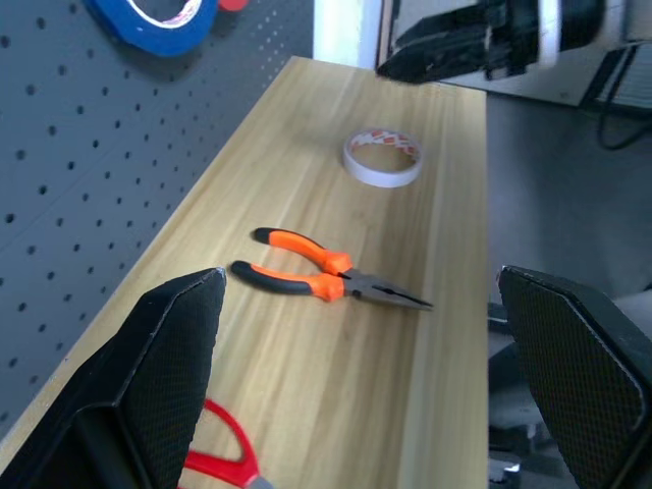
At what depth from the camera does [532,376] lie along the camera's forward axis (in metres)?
0.087

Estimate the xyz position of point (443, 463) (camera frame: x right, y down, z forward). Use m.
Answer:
(0.078, 0.143, 0.260)

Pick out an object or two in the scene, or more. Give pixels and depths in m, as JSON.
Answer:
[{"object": "tape", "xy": [382, 159], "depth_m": 0.468}, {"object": "pliers", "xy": [323, 282], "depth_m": 0.324}]

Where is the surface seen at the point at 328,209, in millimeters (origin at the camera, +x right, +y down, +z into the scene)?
(4, -38, 407)

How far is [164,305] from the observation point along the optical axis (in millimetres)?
73

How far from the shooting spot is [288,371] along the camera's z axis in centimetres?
29.5

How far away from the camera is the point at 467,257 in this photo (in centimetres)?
37.6

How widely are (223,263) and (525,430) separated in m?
0.422

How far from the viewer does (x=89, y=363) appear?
64 mm

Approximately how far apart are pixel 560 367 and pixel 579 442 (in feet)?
0.043

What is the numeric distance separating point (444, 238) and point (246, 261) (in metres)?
0.191

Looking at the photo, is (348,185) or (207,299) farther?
(348,185)

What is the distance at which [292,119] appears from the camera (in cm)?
50.9

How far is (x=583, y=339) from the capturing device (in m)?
0.070

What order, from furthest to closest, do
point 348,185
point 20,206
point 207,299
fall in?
point 348,185 > point 20,206 > point 207,299

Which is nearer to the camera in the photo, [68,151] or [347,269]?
[68,151]

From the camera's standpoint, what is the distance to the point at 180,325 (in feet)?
0.248

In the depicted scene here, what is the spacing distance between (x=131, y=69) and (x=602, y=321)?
0.311 m
